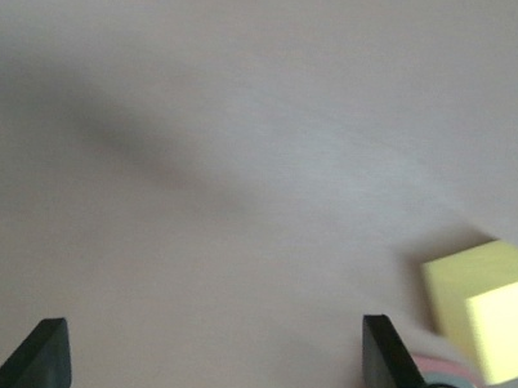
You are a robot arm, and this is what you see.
[request] sideways move needed to align with the yellow block? No need to be exact. Reply in plain English.
[reply] The sideways correction needed to align the end effector with the yellow block is 0.17 m to the right.
[request] The yellow block: still ahead of the fingertips after they advance 0.06 m in the direction they face?
[reply] Yes
